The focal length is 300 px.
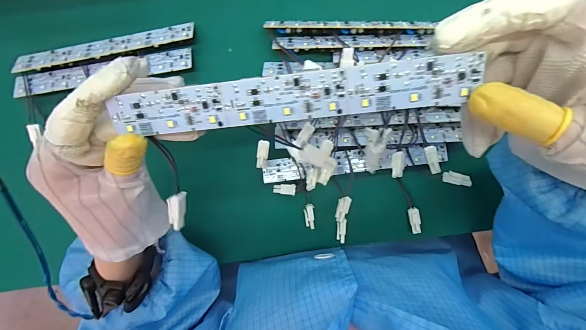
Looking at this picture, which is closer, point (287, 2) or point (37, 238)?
point (37, 238)

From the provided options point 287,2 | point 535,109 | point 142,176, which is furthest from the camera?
point 287,2

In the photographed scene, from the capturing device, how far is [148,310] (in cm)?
26.8

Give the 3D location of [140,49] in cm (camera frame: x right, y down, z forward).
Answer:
(-15.5, -11.7, 30.7)

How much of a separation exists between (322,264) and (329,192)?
3.33 inches

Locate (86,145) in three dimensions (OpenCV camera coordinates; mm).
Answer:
(-119, -11, 174)

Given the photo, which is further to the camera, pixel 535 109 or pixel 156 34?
pixel 156 34

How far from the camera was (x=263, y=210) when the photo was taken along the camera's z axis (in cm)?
33.1

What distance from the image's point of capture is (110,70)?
15.0cm

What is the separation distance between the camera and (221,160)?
0.31 meters

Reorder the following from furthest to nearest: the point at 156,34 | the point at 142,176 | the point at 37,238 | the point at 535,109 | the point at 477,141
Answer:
the point at 156,34 > the point at 37,238 > the point at 142,176 > the point at 477,141 > the point at 535,109

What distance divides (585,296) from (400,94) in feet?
0.84

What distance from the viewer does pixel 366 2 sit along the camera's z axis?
0.50 meters

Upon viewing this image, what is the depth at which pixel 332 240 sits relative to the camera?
33.2 centimetres

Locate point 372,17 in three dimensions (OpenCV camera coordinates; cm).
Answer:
(13.4, -24.9, 51.1)

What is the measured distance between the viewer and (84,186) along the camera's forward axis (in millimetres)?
182

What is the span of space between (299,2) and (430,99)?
43.3 centimetres

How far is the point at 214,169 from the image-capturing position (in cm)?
30.6

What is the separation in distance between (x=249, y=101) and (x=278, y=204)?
0.627 feet

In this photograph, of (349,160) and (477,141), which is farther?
(349,160)

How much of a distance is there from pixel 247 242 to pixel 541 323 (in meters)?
0.27

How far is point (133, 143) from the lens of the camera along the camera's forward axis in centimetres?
16.0

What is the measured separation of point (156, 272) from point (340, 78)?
246mm
